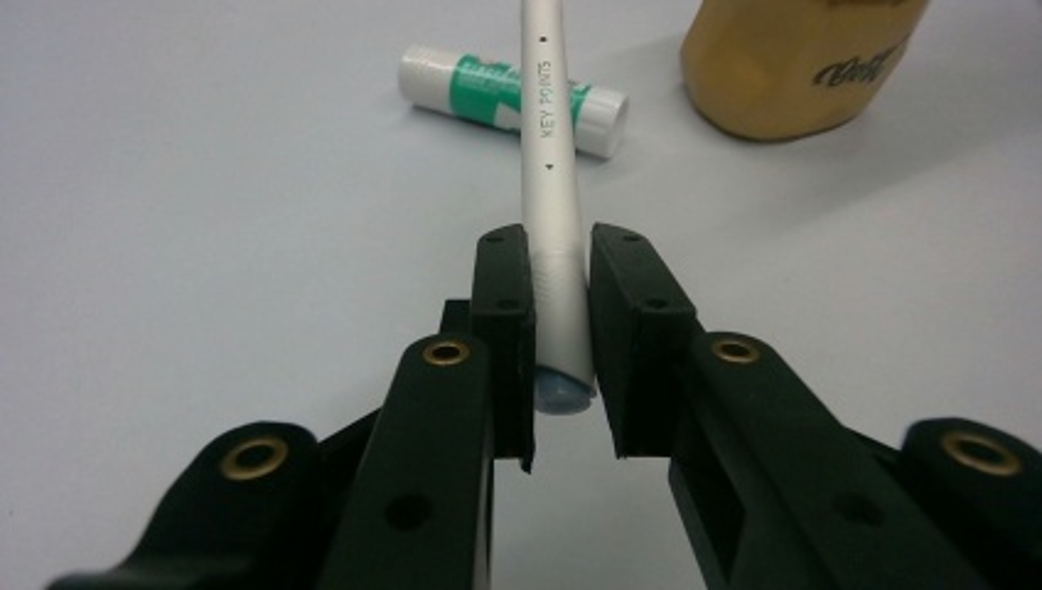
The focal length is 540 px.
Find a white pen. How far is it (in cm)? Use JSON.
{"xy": [549, 136], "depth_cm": 11.7}
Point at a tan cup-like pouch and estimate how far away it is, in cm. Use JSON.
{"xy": [797, 62], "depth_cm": 19.1}
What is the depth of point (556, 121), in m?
0.120
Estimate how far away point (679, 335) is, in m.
0.078
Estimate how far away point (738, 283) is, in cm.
18.3
